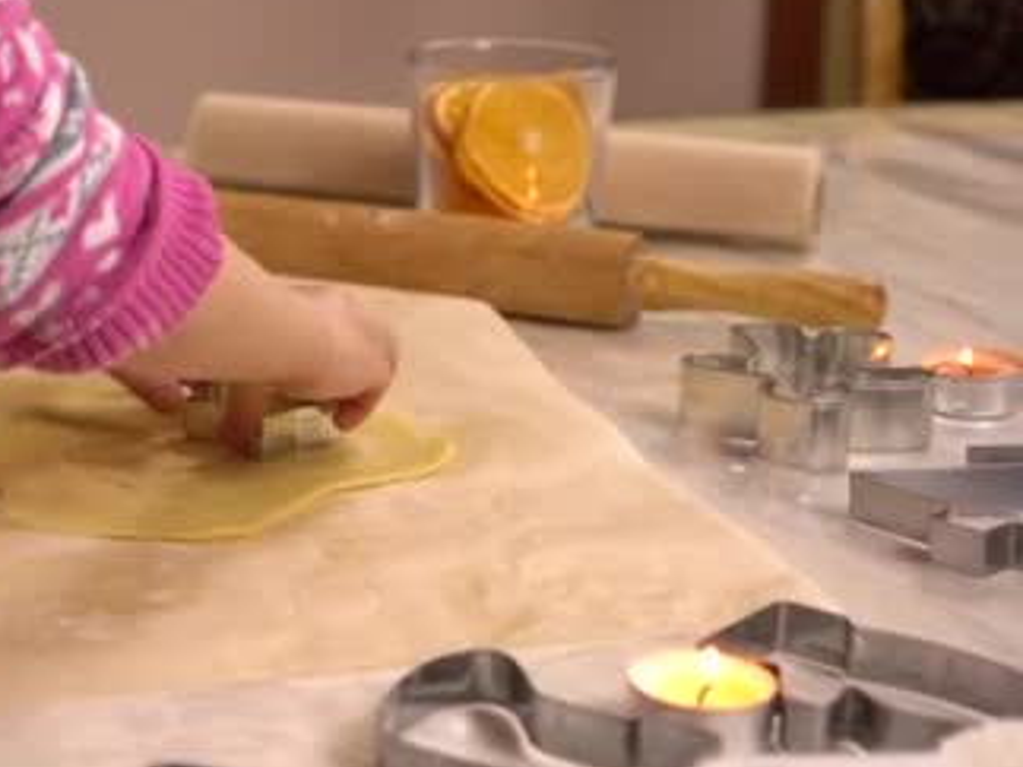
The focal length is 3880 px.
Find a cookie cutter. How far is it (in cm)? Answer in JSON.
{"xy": [806, 397], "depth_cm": 135.2}
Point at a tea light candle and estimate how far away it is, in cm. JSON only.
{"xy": [707, 695], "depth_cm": 112.8}
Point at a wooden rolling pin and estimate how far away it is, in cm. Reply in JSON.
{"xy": [530, 267], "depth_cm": 155.5}
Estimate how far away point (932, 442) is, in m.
1.38
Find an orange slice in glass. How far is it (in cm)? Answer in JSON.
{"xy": [527, 150], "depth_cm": 164.8}
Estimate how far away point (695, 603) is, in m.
1.23
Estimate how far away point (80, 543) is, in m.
1.29
